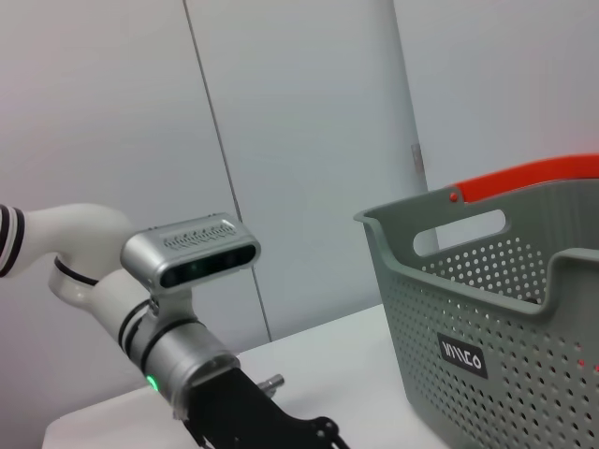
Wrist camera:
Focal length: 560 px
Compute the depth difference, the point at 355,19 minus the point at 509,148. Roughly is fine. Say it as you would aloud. One hundred forty-two millimetres
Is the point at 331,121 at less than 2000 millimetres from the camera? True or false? True
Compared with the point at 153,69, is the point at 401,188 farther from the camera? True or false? True
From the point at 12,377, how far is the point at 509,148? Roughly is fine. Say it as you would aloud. Seven hundred two millimetres
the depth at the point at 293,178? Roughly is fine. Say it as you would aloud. Eight hundred fifty-two millimetres
